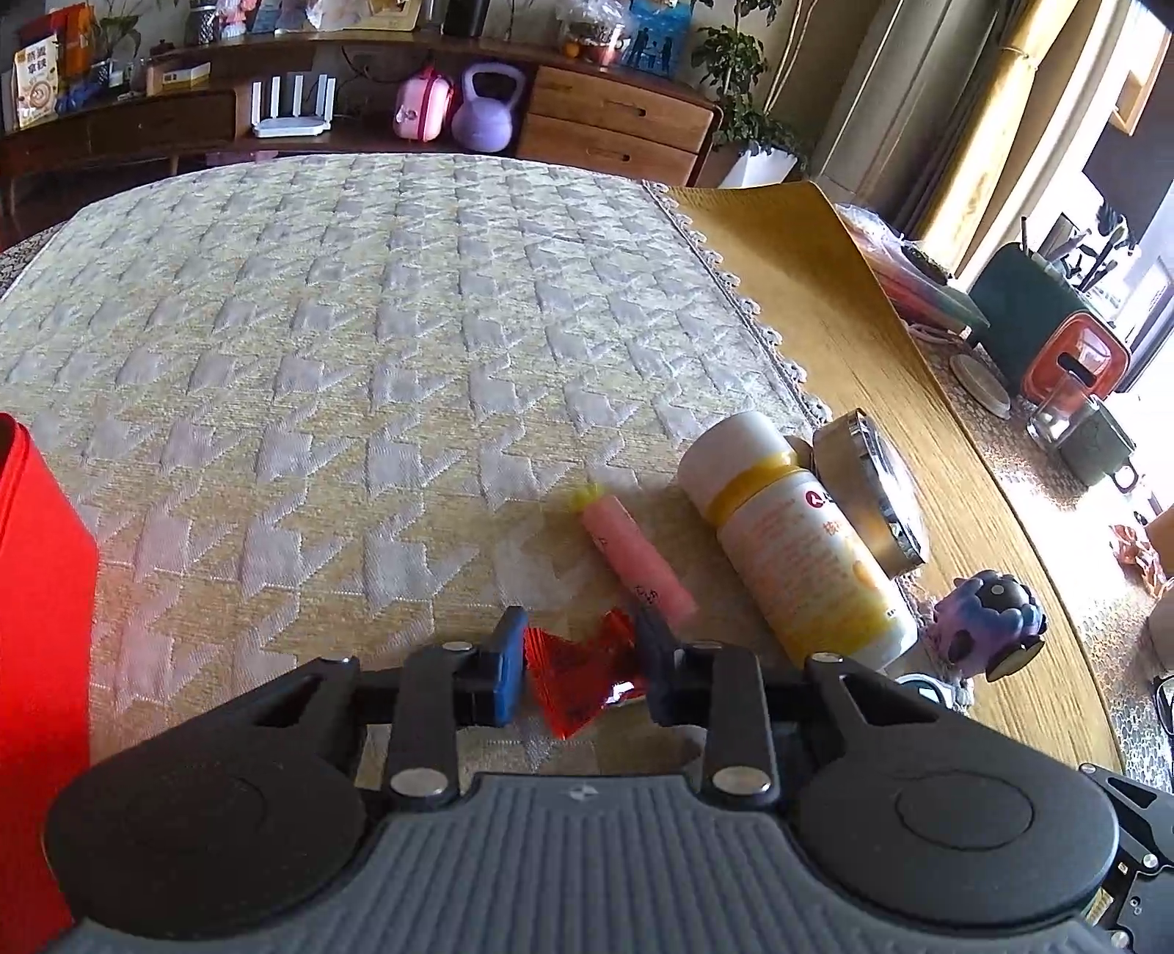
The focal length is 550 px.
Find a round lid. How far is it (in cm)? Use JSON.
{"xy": [739, 442], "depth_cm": 19.2}
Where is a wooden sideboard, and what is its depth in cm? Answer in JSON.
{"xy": [629, 124], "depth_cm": 124.4}
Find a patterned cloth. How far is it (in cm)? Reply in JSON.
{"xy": [320, 398], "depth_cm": 20.7}
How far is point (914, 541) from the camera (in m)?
0.19
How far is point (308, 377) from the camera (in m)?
0.21
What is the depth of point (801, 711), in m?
0.09
